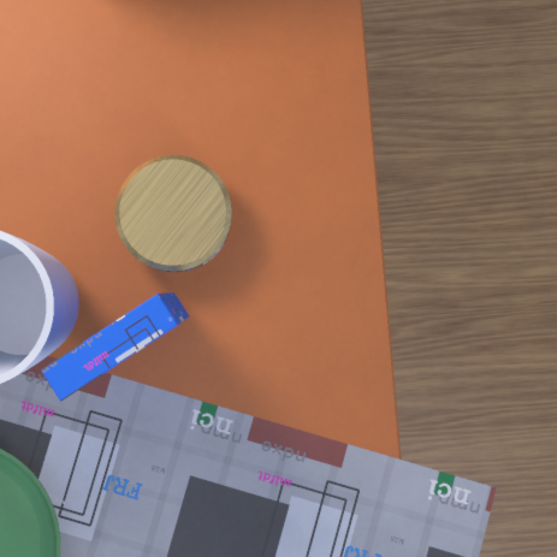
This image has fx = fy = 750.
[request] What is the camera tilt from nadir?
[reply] 4 deg
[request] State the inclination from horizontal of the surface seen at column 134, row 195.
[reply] 0 deg
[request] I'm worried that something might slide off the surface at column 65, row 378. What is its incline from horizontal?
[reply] 0 deg
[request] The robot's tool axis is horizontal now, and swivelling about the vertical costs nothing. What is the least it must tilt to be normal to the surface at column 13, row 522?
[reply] 90 deg
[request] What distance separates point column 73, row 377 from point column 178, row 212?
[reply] 0.16 m
